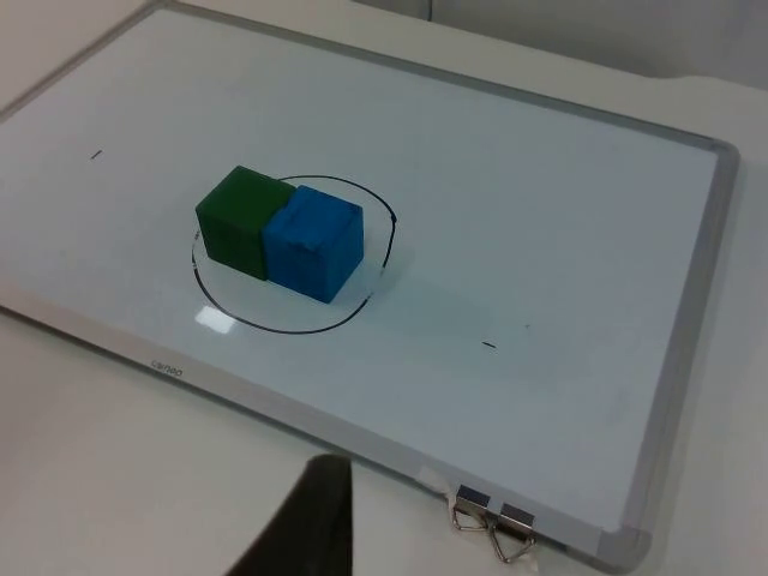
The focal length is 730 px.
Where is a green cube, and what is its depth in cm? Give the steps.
Pixel: (233, 215)
Opposite edges: (223, 263), (257, 172)
Span in the image = √((257 − 223)² + (263 − 172)²) = 97 px
Physical span ≈ 6.8 cm
Depth = focal length × physical span / span in the image = 730 × 6.8 / 97 = 51.2 cm
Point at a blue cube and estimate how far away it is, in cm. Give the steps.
Pixel: (313, 239)
Opposite edges: (294, 289), (330, 196)
Span in the image = √((330 − 294)² + (289 − 196)²) = 100 px
Physical span ≈ 6.7 cm
Depth = focal length × physical span / span in the image = 730 × 6.7 / 100 = 48.9 cm
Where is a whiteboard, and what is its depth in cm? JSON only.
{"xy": [499, 357], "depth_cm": 47.2}
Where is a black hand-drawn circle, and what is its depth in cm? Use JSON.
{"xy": [393, 216], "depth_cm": 55.8}
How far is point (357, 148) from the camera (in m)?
0.61
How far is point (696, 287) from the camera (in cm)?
51.5
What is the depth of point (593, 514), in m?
0.40
